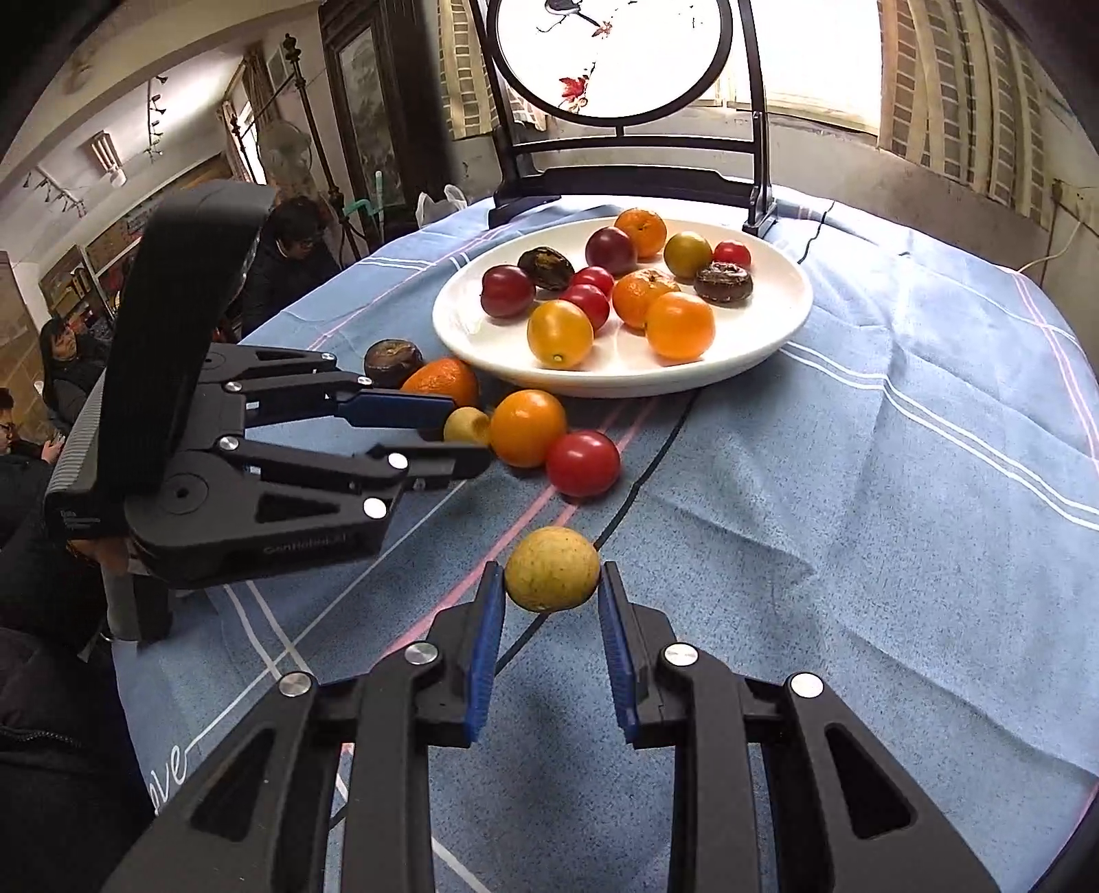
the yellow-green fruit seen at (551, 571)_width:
2.7 centimeters
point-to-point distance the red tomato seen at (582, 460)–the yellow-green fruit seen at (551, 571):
6.6 centimeters
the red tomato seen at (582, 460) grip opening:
3.1 centimeters
